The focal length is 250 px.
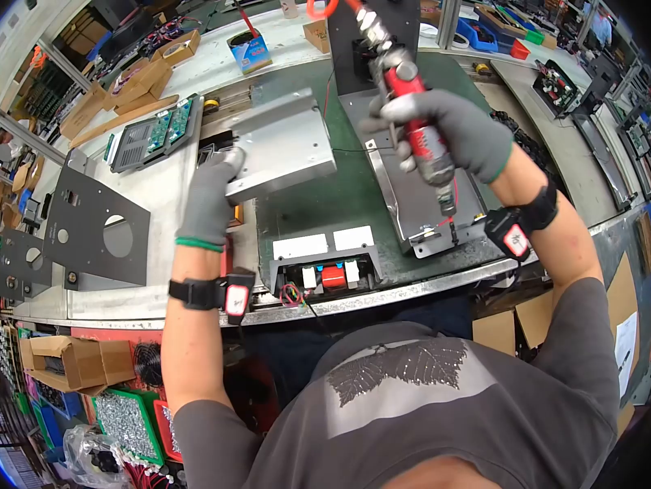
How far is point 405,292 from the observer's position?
1.279ft

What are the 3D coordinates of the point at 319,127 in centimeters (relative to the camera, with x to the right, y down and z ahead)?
(-0.6, -14.6, 28.8)

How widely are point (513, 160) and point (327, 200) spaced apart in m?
0.316

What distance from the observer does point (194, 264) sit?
0.818 ft

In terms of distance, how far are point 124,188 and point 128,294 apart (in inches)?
12.21

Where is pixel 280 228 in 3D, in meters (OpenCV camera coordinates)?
(-0.079, -0.029, 0.434)

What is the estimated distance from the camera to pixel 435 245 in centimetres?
32.8

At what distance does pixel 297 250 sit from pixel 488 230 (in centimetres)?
22.3

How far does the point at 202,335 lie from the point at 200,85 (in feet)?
2.419

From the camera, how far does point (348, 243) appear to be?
301mm

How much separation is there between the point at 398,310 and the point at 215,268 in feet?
1.367

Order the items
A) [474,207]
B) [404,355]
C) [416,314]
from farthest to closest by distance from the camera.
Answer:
[416,314], [474,207], [404,355]

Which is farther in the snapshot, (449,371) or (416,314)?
(416,314)

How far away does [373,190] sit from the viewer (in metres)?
0.438

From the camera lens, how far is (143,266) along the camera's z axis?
0.449 meters

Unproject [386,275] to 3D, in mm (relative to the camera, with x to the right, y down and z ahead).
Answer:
(99, 50, 399)

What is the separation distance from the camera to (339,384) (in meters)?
0.248

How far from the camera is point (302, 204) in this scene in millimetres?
440

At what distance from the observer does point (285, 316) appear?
398mm

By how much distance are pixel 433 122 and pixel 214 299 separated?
303mm

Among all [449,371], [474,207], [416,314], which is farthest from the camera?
[416,314]

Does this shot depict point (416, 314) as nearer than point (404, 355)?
No
